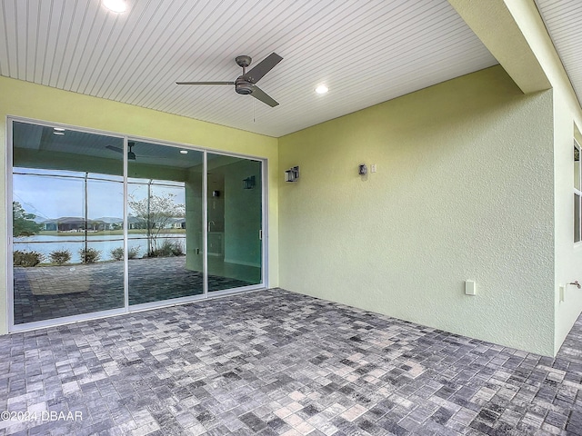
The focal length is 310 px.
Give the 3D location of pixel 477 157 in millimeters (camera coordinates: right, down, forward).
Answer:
(1996, -646, 3320)

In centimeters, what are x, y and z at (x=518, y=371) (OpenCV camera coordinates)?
(192, 130, 262)

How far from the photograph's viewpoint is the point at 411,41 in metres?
2.79

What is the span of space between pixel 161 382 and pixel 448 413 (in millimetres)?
2107

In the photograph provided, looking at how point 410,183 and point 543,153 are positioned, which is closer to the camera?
point 543,153

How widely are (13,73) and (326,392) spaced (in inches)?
178

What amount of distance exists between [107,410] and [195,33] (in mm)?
2987

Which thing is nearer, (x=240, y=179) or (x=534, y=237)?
(x=534, y=237)

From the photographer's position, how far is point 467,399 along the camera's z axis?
7.30 ft

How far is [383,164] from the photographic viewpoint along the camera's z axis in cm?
424

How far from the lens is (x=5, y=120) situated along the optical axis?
3.52 meters

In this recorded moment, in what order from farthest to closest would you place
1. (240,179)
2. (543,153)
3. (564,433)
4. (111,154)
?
1. (240,179)
2. (111,154)
3. (543,153)
4. (564,433)

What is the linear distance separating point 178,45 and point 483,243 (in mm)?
3633

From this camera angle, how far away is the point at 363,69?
330 centimetres

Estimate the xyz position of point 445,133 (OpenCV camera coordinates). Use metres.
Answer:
(1.77, -0.97, 3.58)

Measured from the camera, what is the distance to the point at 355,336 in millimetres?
3404

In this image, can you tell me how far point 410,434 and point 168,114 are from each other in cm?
481

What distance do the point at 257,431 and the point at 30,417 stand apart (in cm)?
152

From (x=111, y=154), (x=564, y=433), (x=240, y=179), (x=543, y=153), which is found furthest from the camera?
(x=240, y=179)

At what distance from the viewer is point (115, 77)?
3529mm

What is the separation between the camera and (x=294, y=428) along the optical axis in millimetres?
1922

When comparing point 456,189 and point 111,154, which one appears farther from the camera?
point 111,154

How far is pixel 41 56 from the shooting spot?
10.1 feet
